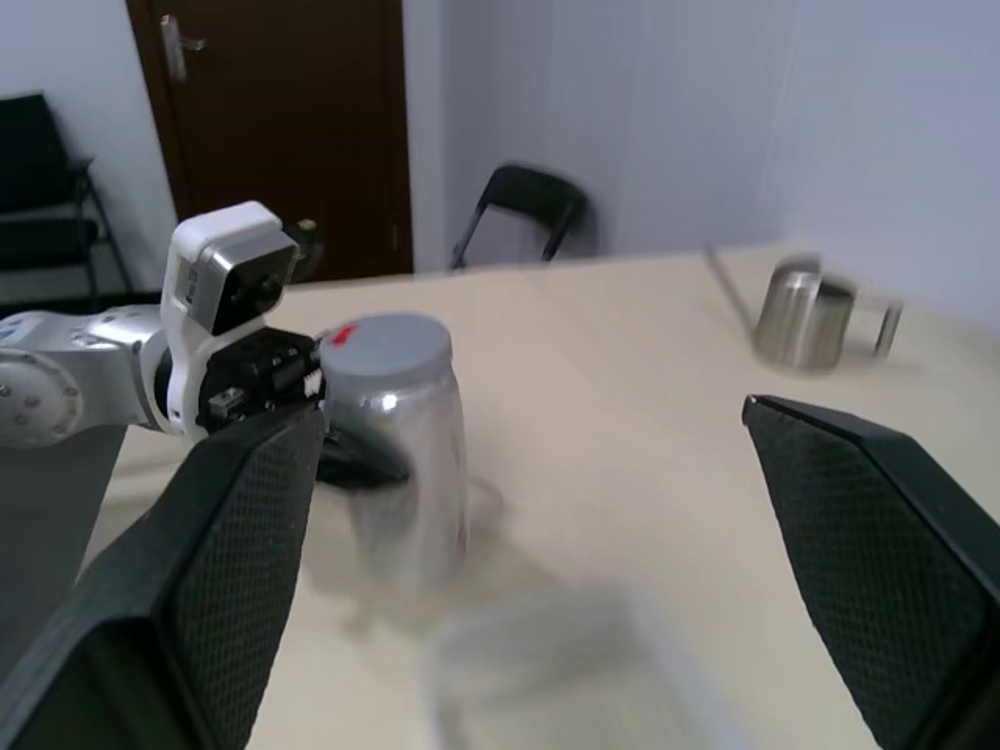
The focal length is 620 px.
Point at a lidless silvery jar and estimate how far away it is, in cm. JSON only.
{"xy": [386, 363], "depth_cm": 26.4}
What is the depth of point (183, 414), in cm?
28.5
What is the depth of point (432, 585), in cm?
33.2
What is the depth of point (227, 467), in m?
0.070
